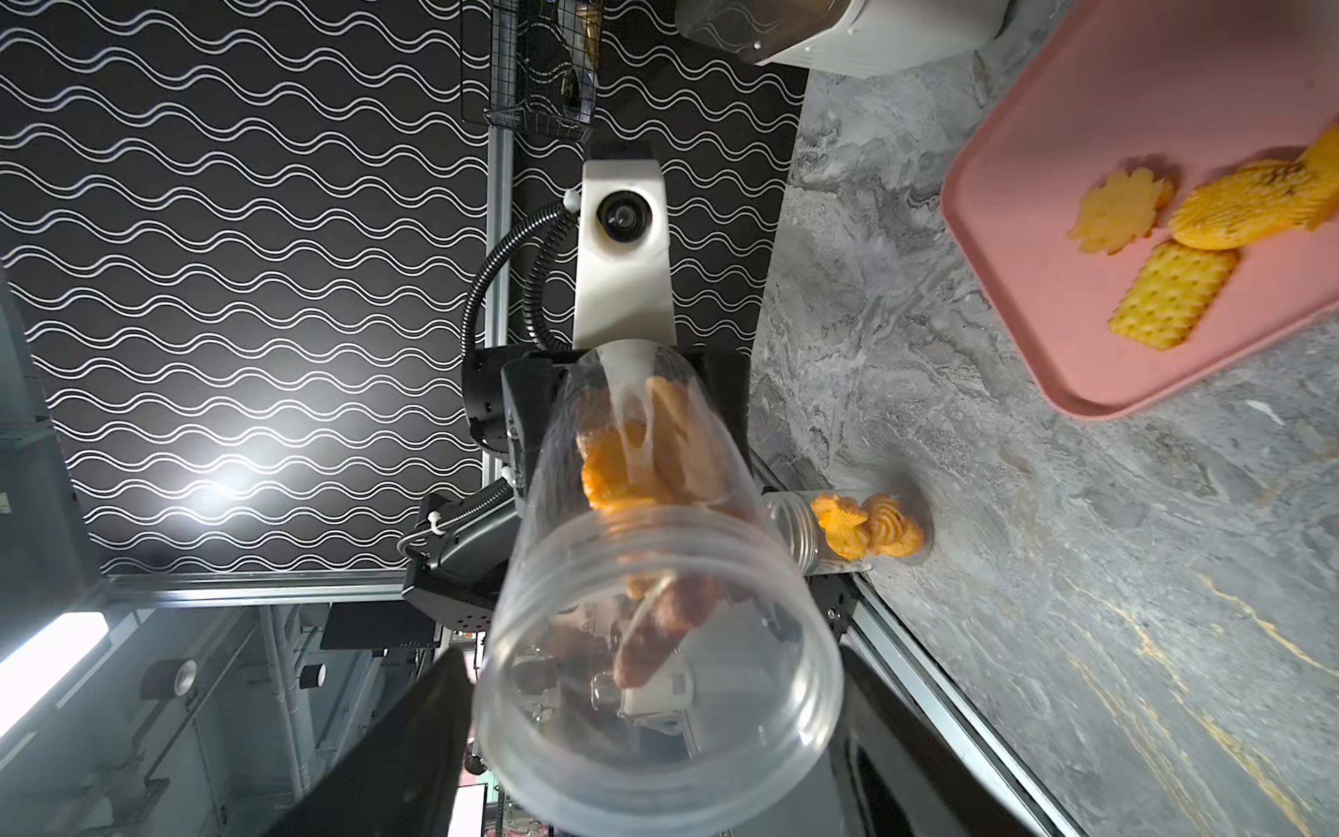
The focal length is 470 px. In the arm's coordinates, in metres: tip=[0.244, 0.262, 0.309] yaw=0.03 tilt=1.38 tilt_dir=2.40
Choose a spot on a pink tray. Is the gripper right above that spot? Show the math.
Pink tray: pixel (1188, 85)
Spot straight below the gripper: right of the picture
Offset right in the picture ≈ -0.006 m
Offset up in the picture ≈ 0.243 m
Picture right, in the arm's axes = (cos(yaw), sin(yaw)) = (cos(0.03), sin(0.03)) = (1.000, 0.030)
Picture up, in the arm's axes = (-sin(yaw), cos(yaw)) = (-0.030, 1.000)
Move = offset right · picture right + offset up · picture up = -0.006 · (1.000, 0.030) + 0.243 · (-0.030, 1.000) = (-0.013, 0.243) m
New position = tip + move = (0.244, 0.262) + (-0.013, 0.243) = (0.231, 0.505) m
Length of the move = √((-0.013)² + 0.243²) = 0.243 m
Lined up (within 0.02 m)? 0.243 ≥ 0.02, so no
